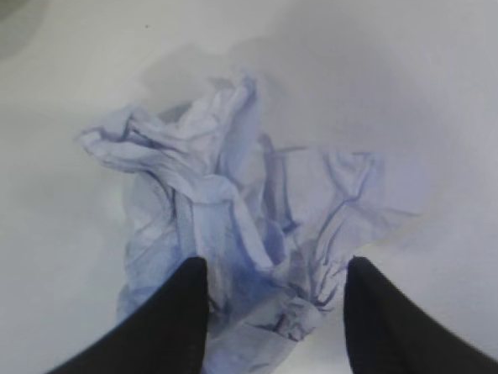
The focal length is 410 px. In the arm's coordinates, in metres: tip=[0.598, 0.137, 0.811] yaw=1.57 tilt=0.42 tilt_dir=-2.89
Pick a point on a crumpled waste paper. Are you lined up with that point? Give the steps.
Crumpled waste paper: pixel (244, 202)
Where the gripper would land: (278, 283)
Error right in the image ≈ -0.011 m
Error up in the image ≈ 0.024 m
Image right, in the arm's axes = (cos(yaw), sin(yaw)) = (cos(1.57), sin(1.57)) = (0.001, 1.000)
Image up, in the arm's axes = (-sin(yaw), cos(yaw)) = (-1.000, 0.001)
Move = error right · image right + error up · image up = -0.011 · (0.001, 1.000) + 0.024 · (-1.000, 0.001) = (-0.024, -0.011) m
Target = tip + move = (0.598, 0.137) + (-0.024, -0.011) = (0.574, 0.126) m
Length of the move = √((-0.024)² + (-0.011)²) = 0.026 m
Lined up (within 0.02 m)? 0.026 ≥ 0.02, so no
